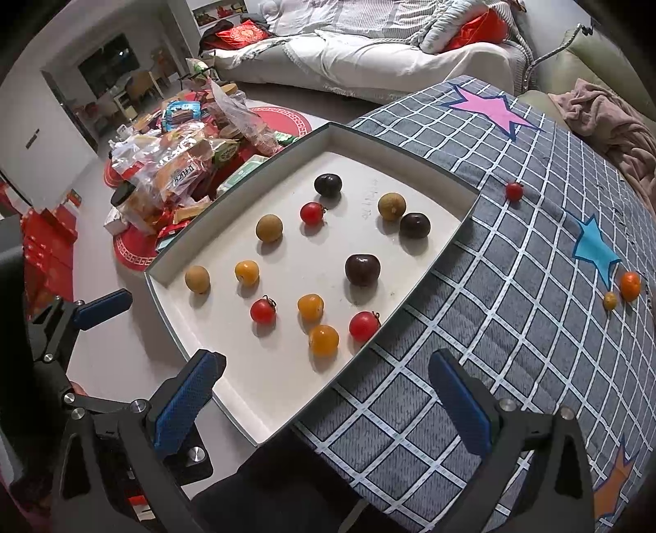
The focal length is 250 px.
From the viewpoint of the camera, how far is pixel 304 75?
1188 mm

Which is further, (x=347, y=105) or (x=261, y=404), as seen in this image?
(x=347, y=105)

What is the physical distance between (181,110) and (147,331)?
0.823m

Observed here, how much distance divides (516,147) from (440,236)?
0.264m

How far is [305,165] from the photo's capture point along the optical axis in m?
0.294

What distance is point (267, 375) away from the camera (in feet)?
0.627

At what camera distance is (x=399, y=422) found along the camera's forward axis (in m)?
0.162

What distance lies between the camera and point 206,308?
8.94 inches

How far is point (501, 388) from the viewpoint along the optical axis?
0.155 m

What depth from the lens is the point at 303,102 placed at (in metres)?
1.422

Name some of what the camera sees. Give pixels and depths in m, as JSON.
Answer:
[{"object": "white tray", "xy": [263, 394], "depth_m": 0.185}, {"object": "loose red tomato", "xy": [513, 191], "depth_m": 0.219}]

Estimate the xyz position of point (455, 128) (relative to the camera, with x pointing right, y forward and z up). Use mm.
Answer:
(211, 304, 240)

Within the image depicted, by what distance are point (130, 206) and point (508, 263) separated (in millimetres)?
737

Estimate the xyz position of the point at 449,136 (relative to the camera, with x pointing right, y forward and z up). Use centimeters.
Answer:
(18.6, 29.1, 21.0)

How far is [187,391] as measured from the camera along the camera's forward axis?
78 mm

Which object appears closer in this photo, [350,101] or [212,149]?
[212,149]

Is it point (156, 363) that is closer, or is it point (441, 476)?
point (441, 476)

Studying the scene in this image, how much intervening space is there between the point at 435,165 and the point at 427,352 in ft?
0.606
